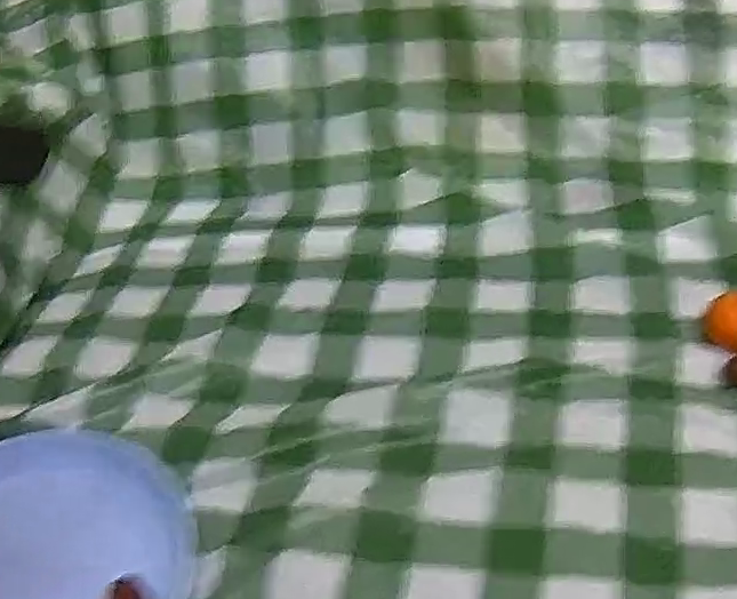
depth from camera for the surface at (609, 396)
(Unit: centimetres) 43.9
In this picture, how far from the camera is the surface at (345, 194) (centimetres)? 64.6
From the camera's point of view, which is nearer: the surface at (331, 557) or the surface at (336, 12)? surface at (331, 557)
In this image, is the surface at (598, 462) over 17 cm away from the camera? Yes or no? Yes.
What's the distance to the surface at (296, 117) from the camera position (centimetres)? 66.6
